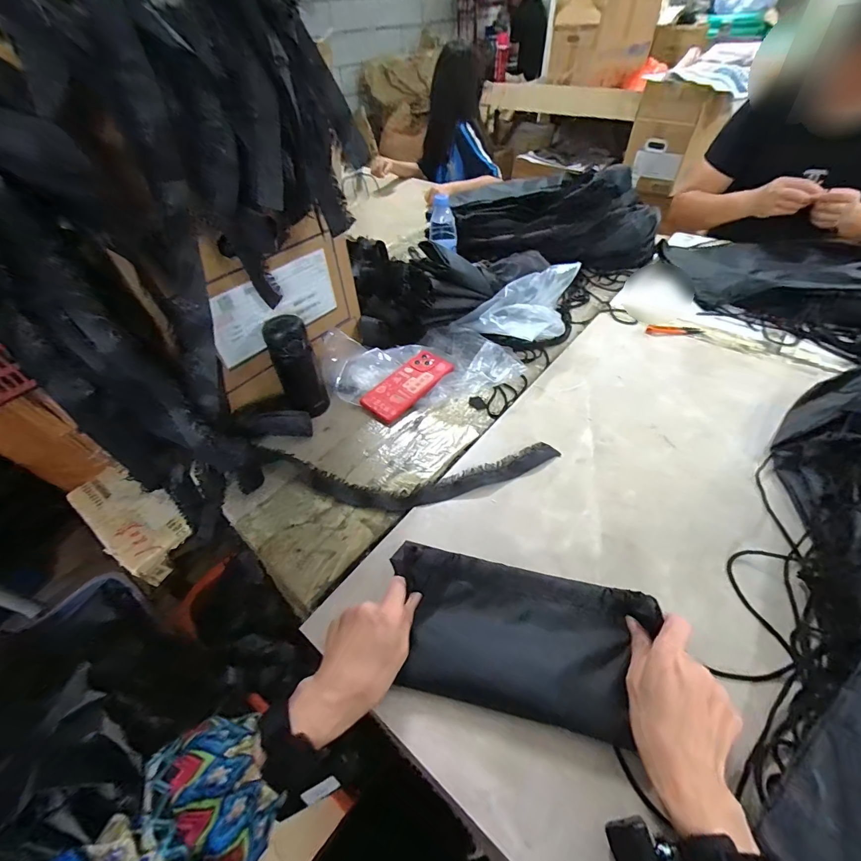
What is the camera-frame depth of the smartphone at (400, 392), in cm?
68.1
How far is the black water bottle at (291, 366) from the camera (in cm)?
61.2
